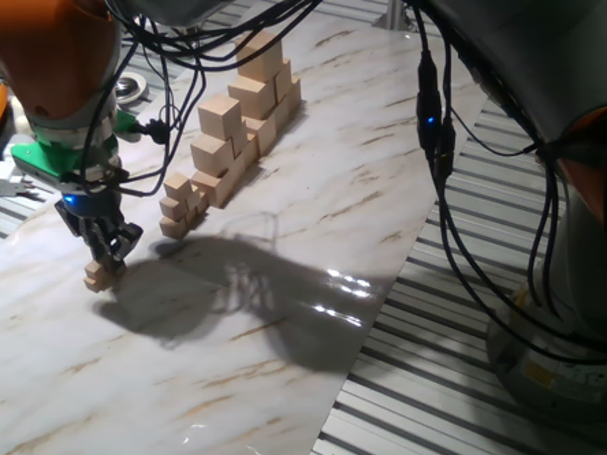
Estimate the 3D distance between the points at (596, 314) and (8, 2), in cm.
66.2
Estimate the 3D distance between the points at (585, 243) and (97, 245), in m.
0.663
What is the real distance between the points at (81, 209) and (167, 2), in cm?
35.6
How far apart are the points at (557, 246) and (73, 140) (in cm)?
55.6
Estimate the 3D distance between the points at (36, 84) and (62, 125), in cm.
6.1
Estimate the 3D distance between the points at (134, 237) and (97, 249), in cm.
10.9
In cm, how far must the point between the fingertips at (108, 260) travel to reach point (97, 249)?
2.3
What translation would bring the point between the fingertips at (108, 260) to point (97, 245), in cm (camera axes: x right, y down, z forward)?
-1.4, -2.3, -0.7
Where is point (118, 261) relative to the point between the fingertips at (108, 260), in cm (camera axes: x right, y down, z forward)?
2.3, 0.1, -2.9
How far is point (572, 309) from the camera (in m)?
0.671
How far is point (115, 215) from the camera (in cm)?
84.9
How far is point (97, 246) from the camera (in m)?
0.939
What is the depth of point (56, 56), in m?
0.624
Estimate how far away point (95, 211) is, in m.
0.822
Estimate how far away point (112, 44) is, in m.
0.676
